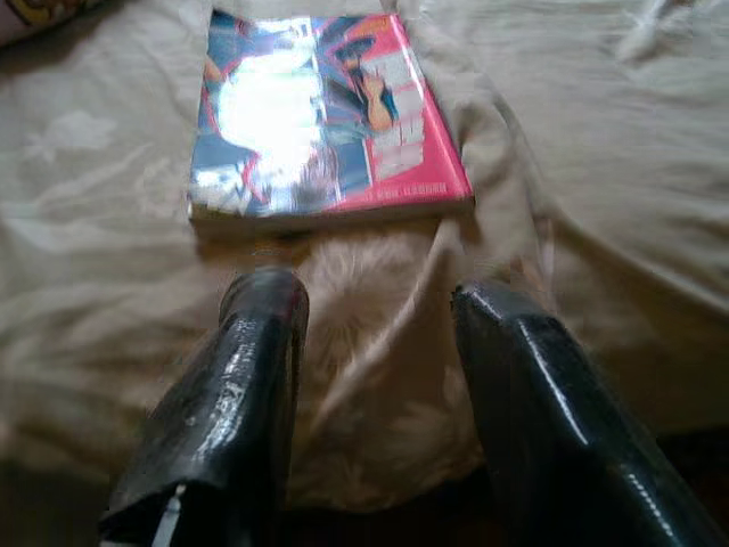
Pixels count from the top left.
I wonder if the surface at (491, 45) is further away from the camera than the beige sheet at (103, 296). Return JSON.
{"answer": true}

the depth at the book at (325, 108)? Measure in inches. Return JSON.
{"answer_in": 9.8}

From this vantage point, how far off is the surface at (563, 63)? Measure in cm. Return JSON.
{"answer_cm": 31.3}

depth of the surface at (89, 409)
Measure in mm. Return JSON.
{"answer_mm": 176}

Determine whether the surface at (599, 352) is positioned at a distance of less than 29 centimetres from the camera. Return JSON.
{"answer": true}

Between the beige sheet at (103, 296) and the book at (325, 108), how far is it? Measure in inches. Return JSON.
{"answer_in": 5.7}

